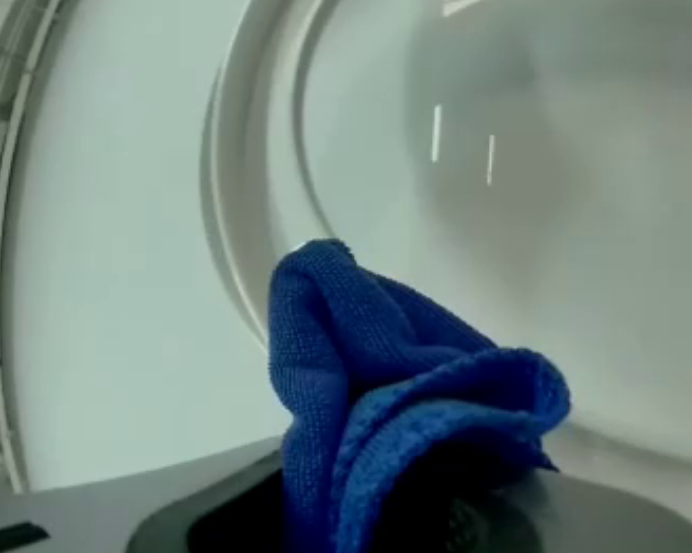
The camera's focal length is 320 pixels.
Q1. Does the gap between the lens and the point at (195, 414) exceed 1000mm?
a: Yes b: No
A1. b: No

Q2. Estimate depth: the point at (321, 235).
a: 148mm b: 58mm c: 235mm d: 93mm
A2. c: 235mm

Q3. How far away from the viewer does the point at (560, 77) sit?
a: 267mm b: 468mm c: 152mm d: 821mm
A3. c: 152mm

